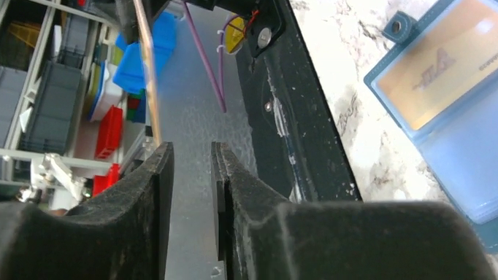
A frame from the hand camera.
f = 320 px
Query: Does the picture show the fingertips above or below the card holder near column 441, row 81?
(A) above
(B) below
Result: (B)
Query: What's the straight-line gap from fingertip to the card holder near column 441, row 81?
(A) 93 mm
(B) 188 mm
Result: (B)
